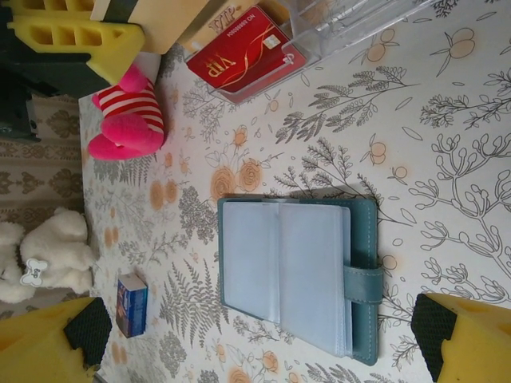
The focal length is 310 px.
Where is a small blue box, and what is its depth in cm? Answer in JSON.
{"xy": [132, 290], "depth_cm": 42.8}
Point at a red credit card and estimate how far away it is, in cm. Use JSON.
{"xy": [245, 52], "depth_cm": 22.9}
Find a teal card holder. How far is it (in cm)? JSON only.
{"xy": [361, 290], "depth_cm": 18.5}
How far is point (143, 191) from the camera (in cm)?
44.9
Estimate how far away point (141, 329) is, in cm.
44.5
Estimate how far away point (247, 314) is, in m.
0.27
